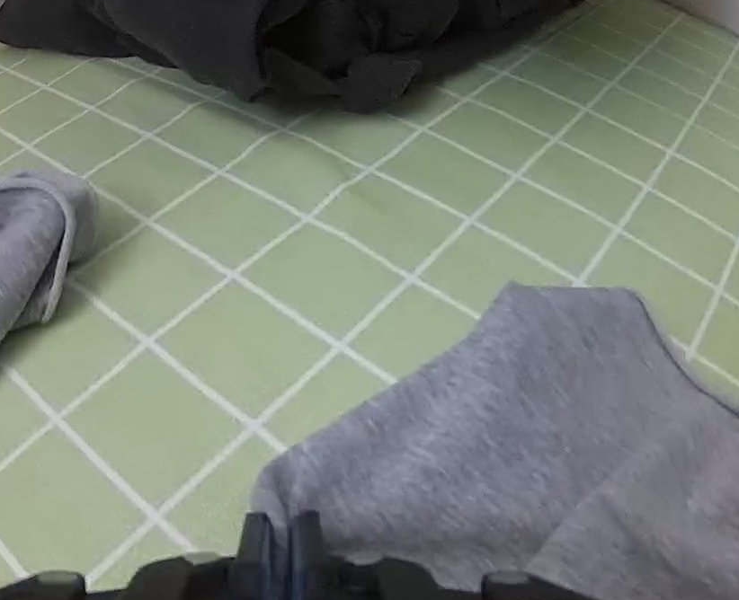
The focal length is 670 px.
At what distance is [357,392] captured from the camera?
7.74 inches

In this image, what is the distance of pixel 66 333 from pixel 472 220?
0.15 meters

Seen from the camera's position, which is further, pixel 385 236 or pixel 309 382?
pixel 385 236

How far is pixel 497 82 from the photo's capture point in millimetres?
324

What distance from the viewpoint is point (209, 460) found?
7.03 inches

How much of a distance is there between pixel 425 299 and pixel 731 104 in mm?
255

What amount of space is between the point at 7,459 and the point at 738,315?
0.26 meters

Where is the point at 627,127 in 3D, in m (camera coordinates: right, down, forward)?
(0.128, -0.086, 0.306)

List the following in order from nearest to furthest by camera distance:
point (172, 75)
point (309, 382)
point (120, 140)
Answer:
1. point (309, 382)
2. point (120, 140)
3. point (172, 75)

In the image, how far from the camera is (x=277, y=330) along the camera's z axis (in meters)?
0.21

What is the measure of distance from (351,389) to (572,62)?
25.0cm

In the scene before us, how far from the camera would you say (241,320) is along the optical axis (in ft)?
0.70

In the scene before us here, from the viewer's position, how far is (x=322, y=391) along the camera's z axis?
19.6 cm

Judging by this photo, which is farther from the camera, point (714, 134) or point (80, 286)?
point (714, 134)

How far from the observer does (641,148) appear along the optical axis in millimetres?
294

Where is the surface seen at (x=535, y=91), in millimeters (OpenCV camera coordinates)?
(85, -106, 321)

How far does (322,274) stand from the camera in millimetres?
228

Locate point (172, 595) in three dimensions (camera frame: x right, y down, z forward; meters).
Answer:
(-0.025, 0.038, 0.077)

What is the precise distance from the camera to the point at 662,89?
338 millimetres

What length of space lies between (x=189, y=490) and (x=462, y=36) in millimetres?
258

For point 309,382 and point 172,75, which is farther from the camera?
point 172,75

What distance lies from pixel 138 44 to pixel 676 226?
0.897 ft

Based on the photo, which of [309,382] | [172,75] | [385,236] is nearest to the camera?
[309,382]
